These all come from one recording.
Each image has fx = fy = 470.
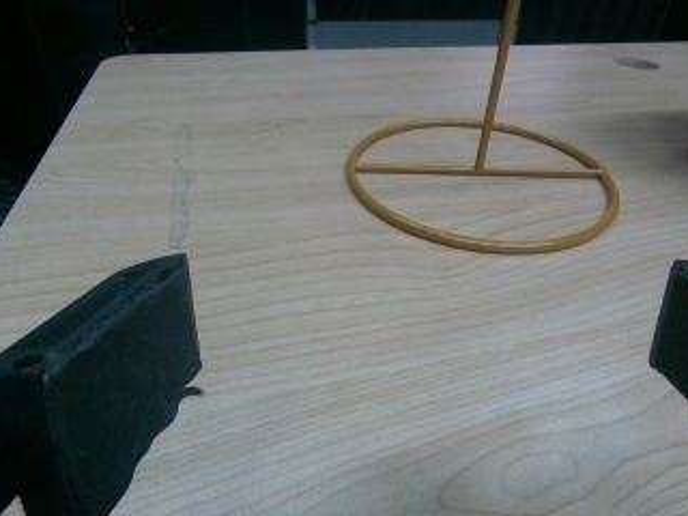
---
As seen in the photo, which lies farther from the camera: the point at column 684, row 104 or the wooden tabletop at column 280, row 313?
point at column 684, row 104
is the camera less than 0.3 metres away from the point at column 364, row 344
Yes
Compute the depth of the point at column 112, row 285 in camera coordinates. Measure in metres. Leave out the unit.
0.078
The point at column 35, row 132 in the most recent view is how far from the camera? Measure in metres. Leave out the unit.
1.295
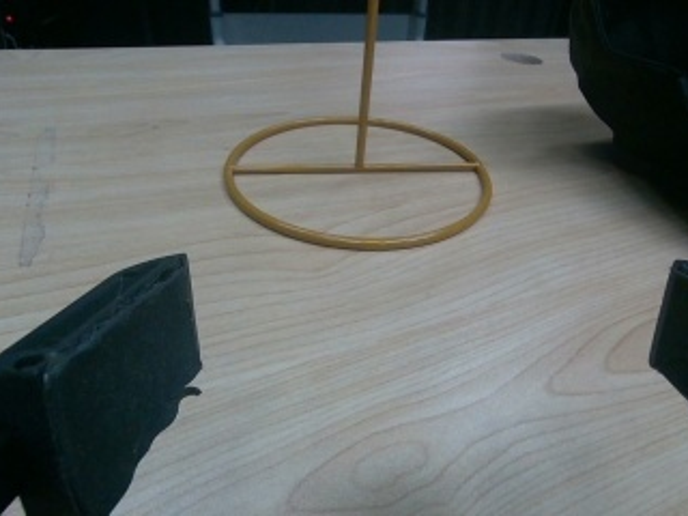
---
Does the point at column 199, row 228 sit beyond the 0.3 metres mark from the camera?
No
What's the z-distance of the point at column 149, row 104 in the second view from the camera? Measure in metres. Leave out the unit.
0.365
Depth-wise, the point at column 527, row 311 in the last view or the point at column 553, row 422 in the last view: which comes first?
point at column 553, row 422 in the last view
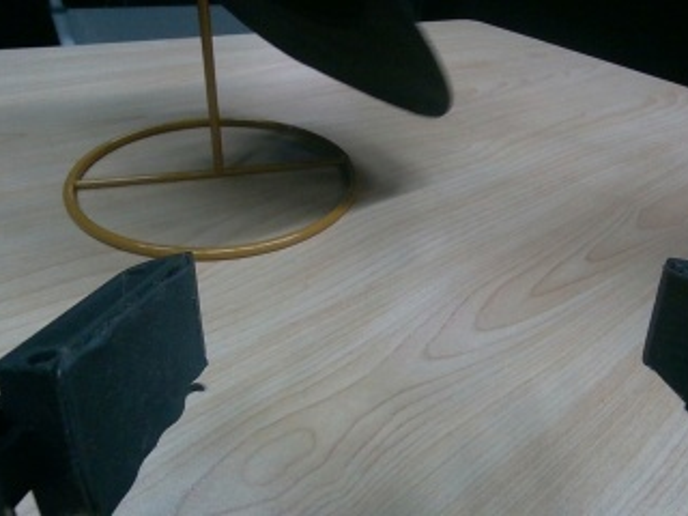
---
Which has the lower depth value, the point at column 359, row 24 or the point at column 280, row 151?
point at column 359, row 24
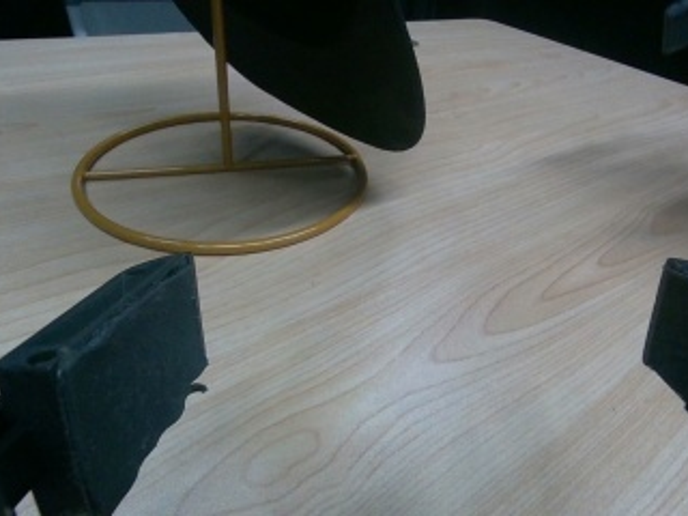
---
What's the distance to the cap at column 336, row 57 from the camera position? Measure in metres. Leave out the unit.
0.200
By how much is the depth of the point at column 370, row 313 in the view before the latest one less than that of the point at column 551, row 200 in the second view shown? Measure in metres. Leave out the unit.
0.076
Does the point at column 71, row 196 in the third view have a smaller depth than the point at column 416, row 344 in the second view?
No
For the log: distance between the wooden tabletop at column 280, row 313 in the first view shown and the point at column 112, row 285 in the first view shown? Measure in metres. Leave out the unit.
0.112
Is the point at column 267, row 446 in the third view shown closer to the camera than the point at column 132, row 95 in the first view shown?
Yes
